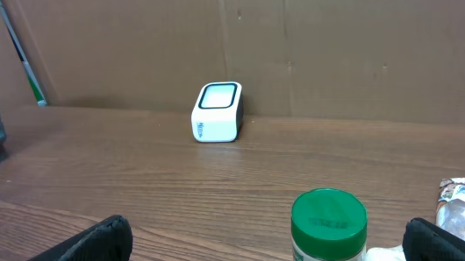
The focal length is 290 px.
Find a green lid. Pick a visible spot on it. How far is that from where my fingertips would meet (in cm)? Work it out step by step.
Where the fingertips would meet: pixel (268, 230), depth ≈ 9.5 cm
Green lid: pixel (329, 215), depth ≈ 24.0 cm
Forward = object depth - fingertip depth = 24.0 - 9.5 = 14.5 cm
Right of the fingertips ≈ 5.1 cm
Down from the fingertips ≈ 4.1 cm
Distance = sqrt(forward^2 + right^2 + down^2) = sqrt(14.5^2 + 5.1^2 + 4.1^2) = 15.9 cm
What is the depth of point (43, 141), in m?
0.641
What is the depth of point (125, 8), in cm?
67.7
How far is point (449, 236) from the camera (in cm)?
7.6
